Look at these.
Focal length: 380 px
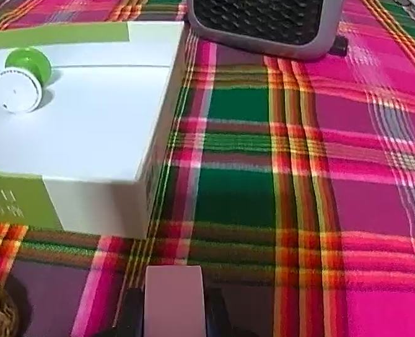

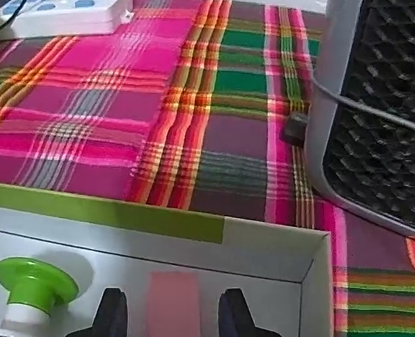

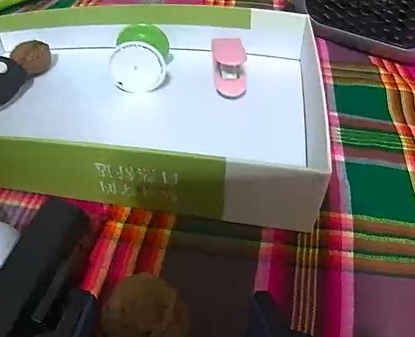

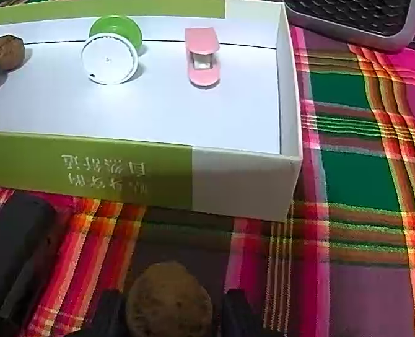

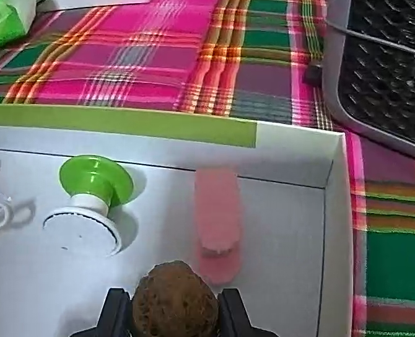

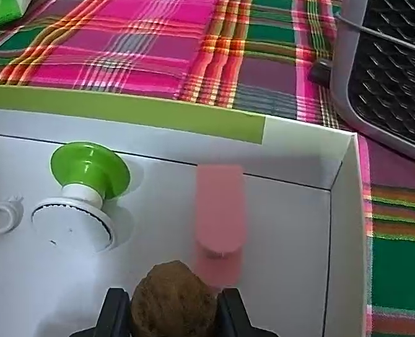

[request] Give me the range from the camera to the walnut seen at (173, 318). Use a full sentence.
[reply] The walnut seen at (173, 318) has a depth from the camera of 3.9 in.
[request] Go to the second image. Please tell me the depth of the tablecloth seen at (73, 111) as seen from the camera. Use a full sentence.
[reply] The depth at the tablecloth seen at (73, 111) is 9.2 in.
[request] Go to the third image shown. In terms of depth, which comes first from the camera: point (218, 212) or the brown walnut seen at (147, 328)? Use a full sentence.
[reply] Of the two, point (218, 212) and the brown walnut seen at (147, 328), the one nearest the camera is the brown walnut seen at (147, 328).
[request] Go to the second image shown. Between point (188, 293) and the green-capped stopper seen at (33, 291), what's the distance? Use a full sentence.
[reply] Point (188, 293) and the green-capped stopper seen at (33, 291) are 2.1 in apart.
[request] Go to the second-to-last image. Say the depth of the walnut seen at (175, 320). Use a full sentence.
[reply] The walnut seen at (175, 320) lies at roughly 3.8 in from the camera.
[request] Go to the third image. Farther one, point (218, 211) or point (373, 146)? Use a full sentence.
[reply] Of point (218, 211) and point (373, 146), the one farther from the camera is point (373, 146).
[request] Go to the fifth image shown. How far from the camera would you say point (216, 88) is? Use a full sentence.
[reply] The camera is separated from point (216, 88) by 9.3 in.
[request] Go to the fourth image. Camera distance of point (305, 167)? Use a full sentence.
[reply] Point (305, 167) appears at a camera distance of 6.8 in.
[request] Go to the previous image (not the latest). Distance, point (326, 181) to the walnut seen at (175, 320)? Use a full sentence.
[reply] The straight-line distance between point (326, 181) and the walnut seen at (175, 320) is 4.1 in.
